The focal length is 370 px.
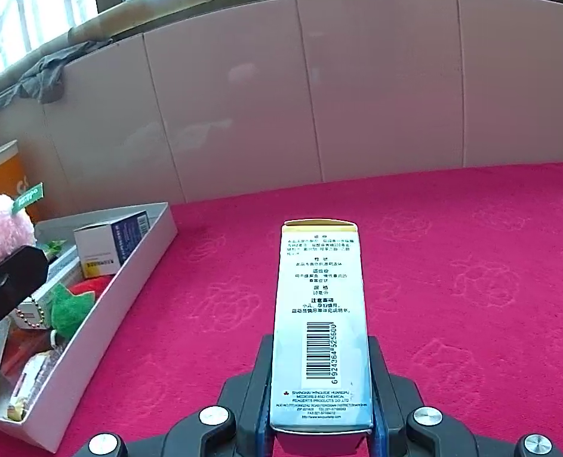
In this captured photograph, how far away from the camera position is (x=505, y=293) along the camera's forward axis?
9.63 inches

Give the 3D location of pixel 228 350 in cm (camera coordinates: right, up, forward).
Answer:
(-4.0, -8.9, 25.9)

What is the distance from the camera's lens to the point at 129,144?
478mm

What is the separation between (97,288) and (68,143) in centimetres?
30.4

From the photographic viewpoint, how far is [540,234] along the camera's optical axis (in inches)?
11.60

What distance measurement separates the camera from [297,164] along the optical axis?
47.6 cm

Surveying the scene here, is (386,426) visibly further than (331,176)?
No

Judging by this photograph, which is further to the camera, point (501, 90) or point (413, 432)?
point (501, 90)

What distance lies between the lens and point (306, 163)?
0.474m

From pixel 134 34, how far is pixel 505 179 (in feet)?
1.745

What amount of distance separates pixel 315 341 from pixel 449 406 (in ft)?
0.477

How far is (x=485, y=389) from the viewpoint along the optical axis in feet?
0.596

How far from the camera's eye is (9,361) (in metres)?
0.249

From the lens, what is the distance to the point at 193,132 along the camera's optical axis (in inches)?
18.33

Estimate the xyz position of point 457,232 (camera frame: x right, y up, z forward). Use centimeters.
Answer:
(16.9, -0.1, 32.8)

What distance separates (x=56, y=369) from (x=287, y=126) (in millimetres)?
369

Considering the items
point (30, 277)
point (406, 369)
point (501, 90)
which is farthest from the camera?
point (501, 90)
